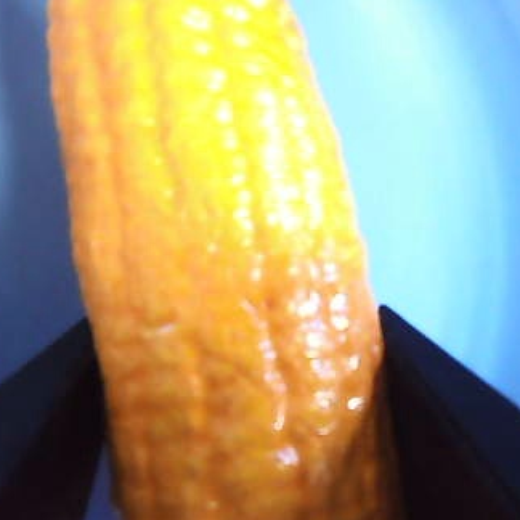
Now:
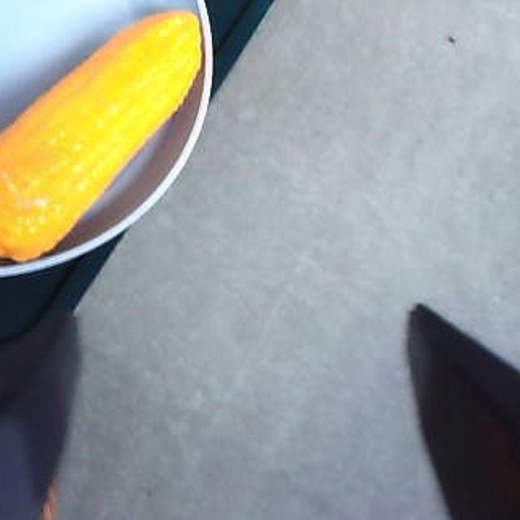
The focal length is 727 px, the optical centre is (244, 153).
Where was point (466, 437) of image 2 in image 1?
on the gripper
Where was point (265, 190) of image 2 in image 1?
hidden
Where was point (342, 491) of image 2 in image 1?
hidden
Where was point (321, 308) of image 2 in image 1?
hidden
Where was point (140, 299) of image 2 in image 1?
hidden
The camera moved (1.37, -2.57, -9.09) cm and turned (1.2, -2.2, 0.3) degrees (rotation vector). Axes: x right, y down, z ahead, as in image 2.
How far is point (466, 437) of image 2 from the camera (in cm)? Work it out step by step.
Match in image 1: it moves with the camera, so can't triangulate
Depth ≈ 9.5 cm
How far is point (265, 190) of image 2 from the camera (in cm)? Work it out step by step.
Match in image 1: hidden, so can't triangulate
Depth ≈ 36.7 cm
